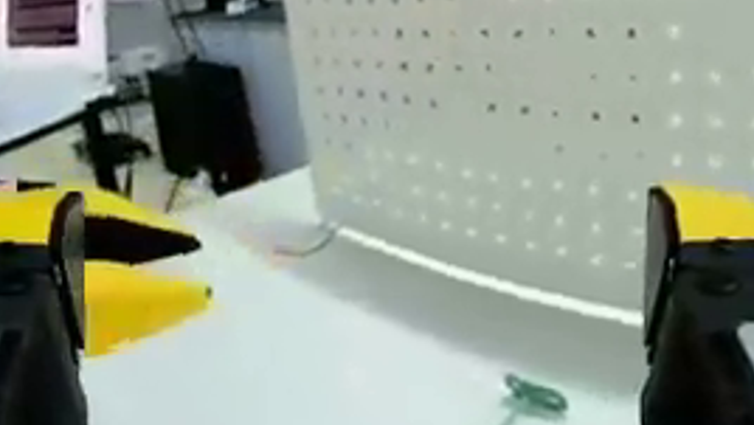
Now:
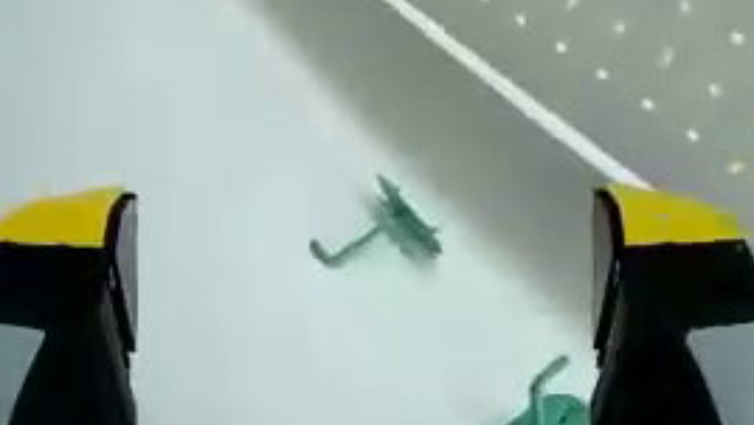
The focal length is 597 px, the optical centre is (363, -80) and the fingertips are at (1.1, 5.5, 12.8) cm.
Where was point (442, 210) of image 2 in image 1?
[555, 381]
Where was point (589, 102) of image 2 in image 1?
[626, 287]
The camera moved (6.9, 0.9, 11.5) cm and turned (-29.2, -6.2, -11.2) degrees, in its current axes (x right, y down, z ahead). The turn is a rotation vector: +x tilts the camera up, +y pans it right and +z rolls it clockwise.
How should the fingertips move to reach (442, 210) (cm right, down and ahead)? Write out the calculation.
Match in image 1: (555, 381)
Lens distortion: too large to triangulate
Depth by eye ≈ 23.6 cm
Right of the camera ≈ 3.4 cm
Down from the camera ≈ 12.6 cm
Offset = (right, down, depth) - fingertips = (3.4, 12.6, 23.6) - (1.1, 5.5, 12.8) = (2.3, 7.1, 10.8) cm
Would the fingertips close on that exact spot? no
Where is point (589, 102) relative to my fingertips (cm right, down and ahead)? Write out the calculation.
Match in image 1: (626, 287)
Lens distortion: too large to triangulate
Depth by eye ≈ 25.6 cm
Right of the camera ≈ 10.6 cm
Down from the camera ≈ 8.5 cm
Offset = (right, down, depth) - fingertips = (10.6, 8.5, 25.6) - (1.1, 5.5, 12.8) = (9.5, 3.0, 12.8) cm
Would the fingertips close on that exact spot? no
